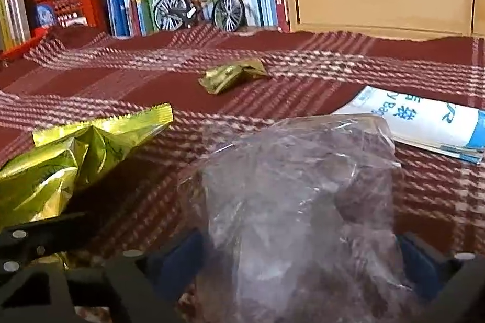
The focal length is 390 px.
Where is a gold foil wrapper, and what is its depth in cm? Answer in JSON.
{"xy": [223, 77], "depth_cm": 37.2}
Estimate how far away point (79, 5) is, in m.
0.630
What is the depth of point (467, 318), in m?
0.065
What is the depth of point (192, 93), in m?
0.374
